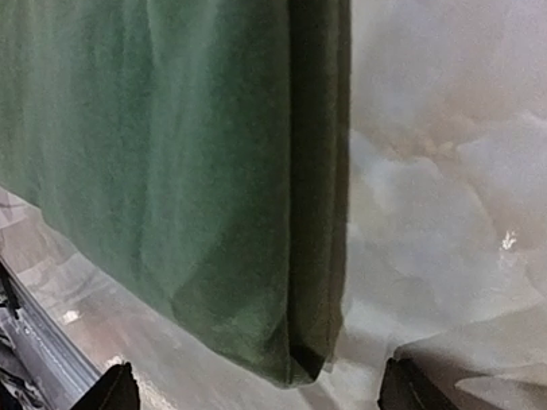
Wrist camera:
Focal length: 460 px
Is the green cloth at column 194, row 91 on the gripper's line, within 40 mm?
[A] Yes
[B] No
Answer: B
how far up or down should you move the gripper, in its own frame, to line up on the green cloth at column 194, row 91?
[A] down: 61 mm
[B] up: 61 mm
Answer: B
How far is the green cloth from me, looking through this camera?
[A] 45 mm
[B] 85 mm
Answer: B
